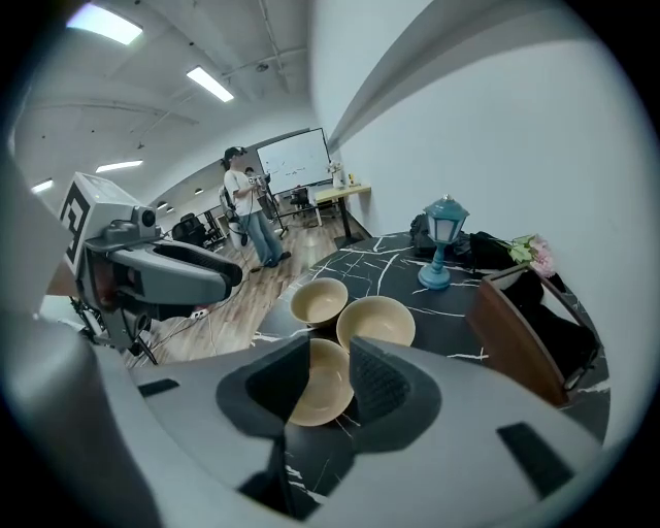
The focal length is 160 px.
farther item, the whiteboard @ (293,159) vs the teal lantern @ (440,242): the whiteboard
the point at (202,153) depth from viewpoint: 258.3 cm
depth to the point at (455,224): 21.6 cm
extra depth of the point at (407,126) over the point at (199,299): 55.0 cm
the point at (239,139) z distance from camera: 264.2 cm
